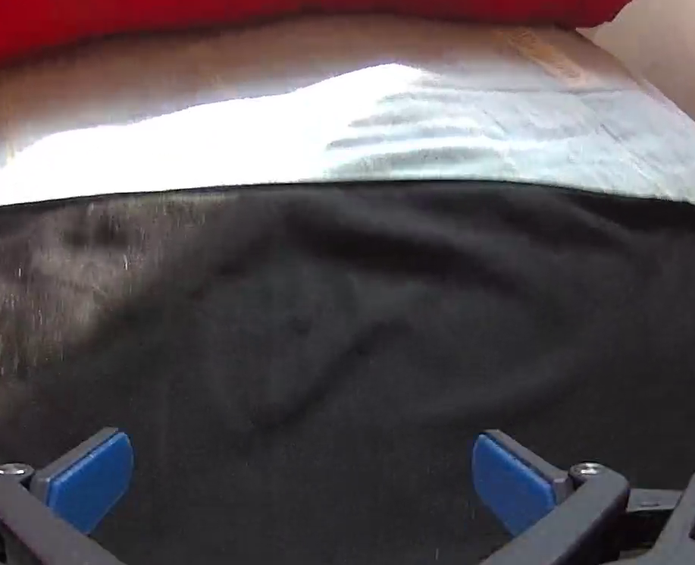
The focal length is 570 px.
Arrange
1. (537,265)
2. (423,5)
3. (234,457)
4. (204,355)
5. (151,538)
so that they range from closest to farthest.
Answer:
1. (151,538)
2. (234,457)
3. (204,355)
4. (537,265)
5. (423,5)

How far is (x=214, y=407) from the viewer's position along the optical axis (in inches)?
8.42

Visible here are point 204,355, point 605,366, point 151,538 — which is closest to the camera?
point 151,538

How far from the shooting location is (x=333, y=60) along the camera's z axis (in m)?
0.450

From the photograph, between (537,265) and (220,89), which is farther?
(220,89)

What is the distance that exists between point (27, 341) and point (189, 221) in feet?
0.335

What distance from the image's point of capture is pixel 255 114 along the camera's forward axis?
0.371m

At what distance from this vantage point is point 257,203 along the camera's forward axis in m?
0.293

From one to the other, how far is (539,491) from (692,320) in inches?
10.56

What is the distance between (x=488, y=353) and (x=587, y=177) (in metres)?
0.228

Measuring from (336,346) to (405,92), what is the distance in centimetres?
26.4

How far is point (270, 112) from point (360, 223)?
0.427 ft

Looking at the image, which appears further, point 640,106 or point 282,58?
point 640,106

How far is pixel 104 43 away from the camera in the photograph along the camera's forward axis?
0.413 metres

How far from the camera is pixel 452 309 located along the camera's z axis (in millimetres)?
271

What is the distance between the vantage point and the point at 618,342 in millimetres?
274

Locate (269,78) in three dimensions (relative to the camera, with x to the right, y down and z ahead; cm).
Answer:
(-5.8, -15.6, 41.0)

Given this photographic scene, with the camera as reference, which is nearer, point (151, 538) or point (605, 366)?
point (151, 538)

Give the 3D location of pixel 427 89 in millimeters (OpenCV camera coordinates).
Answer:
(67, -160, 446)

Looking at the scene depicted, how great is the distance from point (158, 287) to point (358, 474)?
123 mm

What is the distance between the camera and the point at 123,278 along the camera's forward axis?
247 millimetres

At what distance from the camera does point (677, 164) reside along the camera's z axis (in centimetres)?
48.5

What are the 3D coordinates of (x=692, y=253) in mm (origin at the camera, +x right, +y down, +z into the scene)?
(260, -24, 368)
